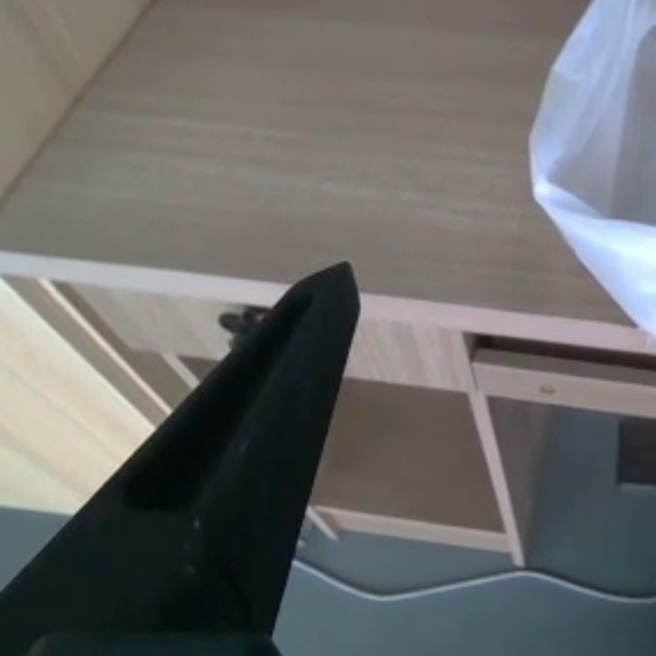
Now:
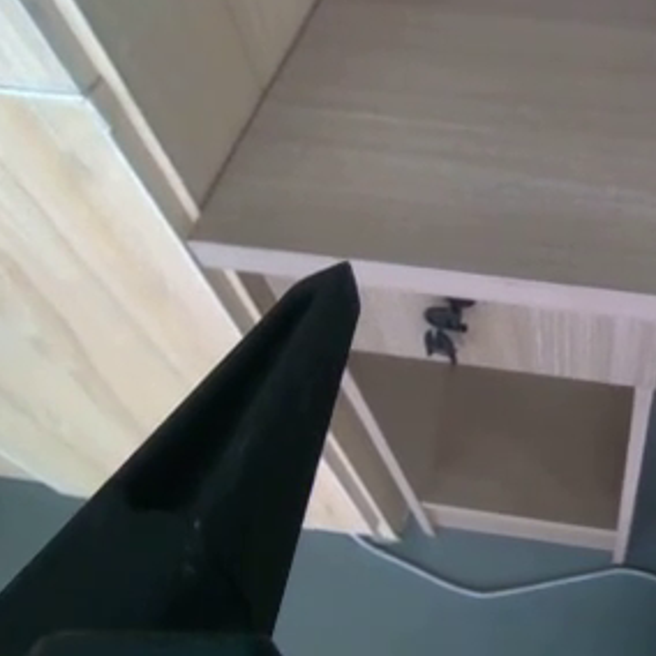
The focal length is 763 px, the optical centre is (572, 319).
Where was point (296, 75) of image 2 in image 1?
[112, 81]
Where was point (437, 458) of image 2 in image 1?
[333, 461]
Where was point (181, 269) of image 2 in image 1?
out of view
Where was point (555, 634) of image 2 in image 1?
[452, 637]
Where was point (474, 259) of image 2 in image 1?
[252, 265]
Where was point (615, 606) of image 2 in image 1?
[513, 609]
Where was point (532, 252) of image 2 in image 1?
[311, 258]
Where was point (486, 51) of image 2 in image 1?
[306, 56]
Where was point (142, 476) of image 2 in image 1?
on the gripper
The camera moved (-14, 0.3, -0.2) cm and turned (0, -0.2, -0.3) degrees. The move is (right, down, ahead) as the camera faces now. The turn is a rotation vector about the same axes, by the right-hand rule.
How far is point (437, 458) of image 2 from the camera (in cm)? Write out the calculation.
Same point in image 1: (333, 461)
Lens distortion: small
With the camera's turn undone = (333, 461) rotated by (0, 0.2, 0.3) degrees = (335, 460)
Shift in x = 335 - 437 = -102 px
Pixels from centre = 335 - 572 = -237 px
Depth = (focal length * move right - pixels from centre * move ahead) / shift = (763 * (-14) - (-237) * (-0.2)) / (-102) = (-10682 - 47.4) / (-102) = -10729.4 / (-102) = 105.2 cm
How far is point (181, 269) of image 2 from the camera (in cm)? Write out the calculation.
Same point in image 1: out of view, so can't triangulate
Depth by eye ~ 53.3 cm
